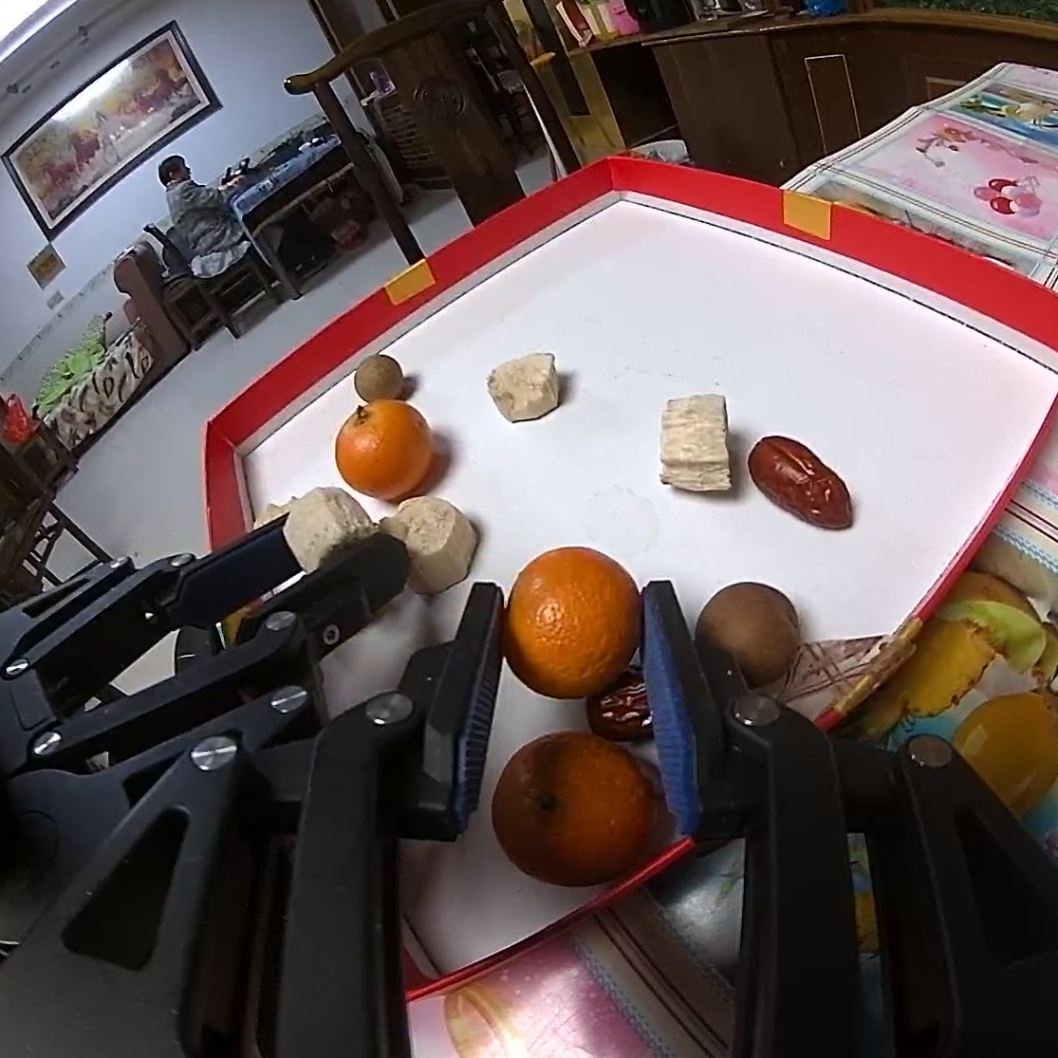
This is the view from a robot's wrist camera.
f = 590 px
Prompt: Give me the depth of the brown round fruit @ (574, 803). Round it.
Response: 4 in

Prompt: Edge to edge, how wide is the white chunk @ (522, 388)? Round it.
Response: 1 in

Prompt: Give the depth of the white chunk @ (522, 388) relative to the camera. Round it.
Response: 8 in

